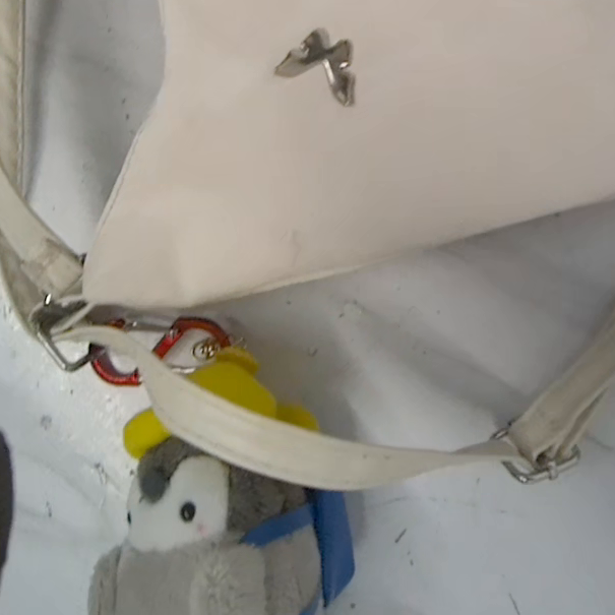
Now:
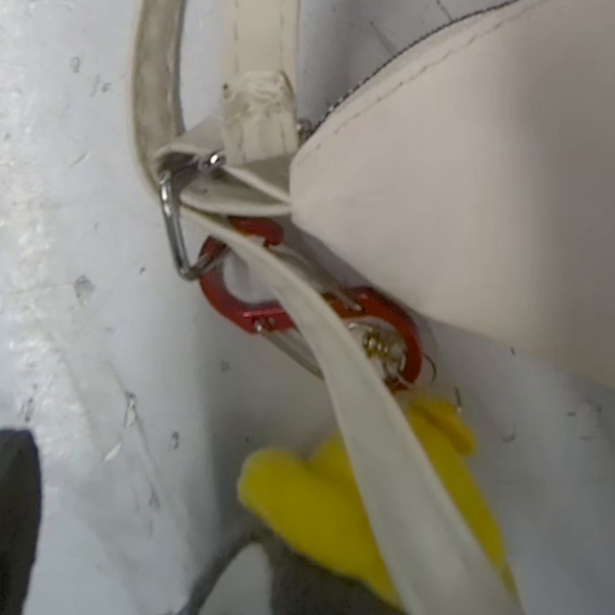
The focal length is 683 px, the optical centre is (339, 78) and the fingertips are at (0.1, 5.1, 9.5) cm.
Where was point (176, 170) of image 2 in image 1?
[42, 320]
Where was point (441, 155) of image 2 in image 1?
[153, 219]
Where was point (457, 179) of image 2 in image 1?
[167, 225]
